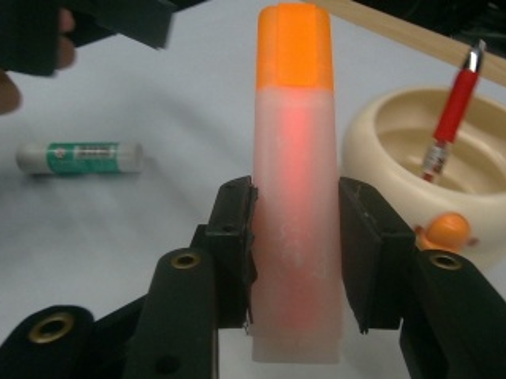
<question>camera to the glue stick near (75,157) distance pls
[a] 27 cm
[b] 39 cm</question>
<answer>a</answer>
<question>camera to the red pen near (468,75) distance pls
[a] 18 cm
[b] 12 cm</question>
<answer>a</answer>
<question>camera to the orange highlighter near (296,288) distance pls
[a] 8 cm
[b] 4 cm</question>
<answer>a</answer>
